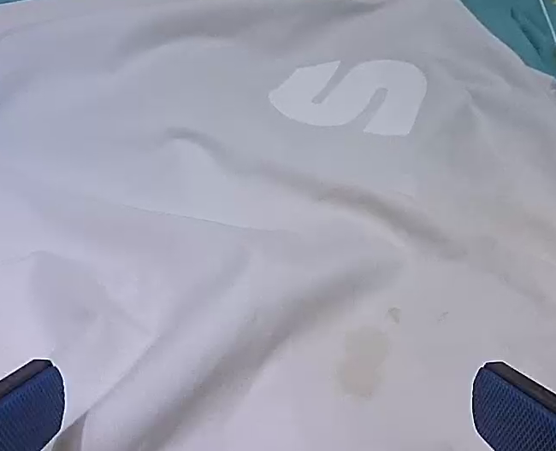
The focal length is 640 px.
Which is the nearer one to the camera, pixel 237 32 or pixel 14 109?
pixel 14 109

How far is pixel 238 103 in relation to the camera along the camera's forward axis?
14.19 inches

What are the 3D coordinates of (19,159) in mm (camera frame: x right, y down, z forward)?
(-131, -33, 303)

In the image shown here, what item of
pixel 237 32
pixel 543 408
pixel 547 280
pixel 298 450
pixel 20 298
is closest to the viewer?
pixel 543 408

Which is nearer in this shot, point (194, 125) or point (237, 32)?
point (194, 125)

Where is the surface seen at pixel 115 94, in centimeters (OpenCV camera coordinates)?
(-9.1, -7.4, 34.6)

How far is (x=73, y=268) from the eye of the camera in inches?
9.88

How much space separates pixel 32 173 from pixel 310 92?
17.8 centimetres

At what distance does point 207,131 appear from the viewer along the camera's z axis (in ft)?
1.08

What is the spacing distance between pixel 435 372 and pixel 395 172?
13.2cm

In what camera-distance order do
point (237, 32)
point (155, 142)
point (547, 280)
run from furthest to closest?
point (237, 32) → point (155, 142) → point (547, 280)

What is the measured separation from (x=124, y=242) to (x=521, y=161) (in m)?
0.23

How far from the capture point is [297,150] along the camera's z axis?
332 mm

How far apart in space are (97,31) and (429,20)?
243 mm

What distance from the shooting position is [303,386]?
8.62 inches

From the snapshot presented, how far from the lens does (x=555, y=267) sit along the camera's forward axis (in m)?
0.28

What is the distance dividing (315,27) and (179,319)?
0.28 metres

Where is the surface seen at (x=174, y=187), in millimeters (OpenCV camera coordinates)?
(-48, -18, 292)

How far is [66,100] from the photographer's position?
0.34m

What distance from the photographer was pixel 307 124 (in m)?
0.36

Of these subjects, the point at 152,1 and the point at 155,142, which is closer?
the point at 155,142

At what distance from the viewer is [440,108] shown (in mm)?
381

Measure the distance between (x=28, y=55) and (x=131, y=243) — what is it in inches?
6.88
